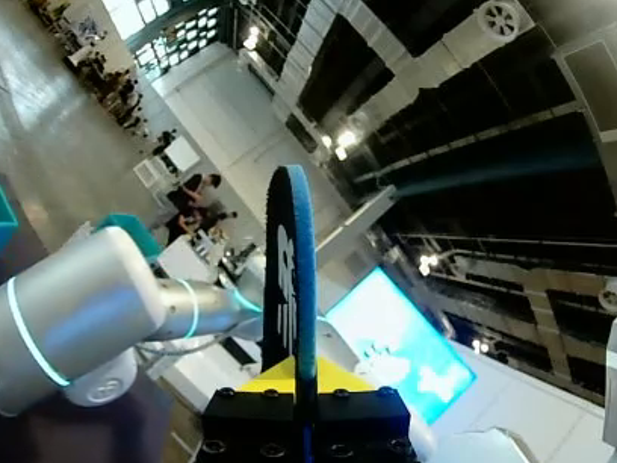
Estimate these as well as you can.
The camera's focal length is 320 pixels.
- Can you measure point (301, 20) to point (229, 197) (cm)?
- approximately 459.1 cm
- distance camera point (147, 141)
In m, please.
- approximately 7.270 m
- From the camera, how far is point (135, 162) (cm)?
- approximately 645.6 cm
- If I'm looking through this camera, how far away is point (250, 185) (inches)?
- approximately 325.4 in
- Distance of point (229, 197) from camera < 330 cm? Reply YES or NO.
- NO
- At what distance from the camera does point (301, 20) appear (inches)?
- approximately 243.0 in
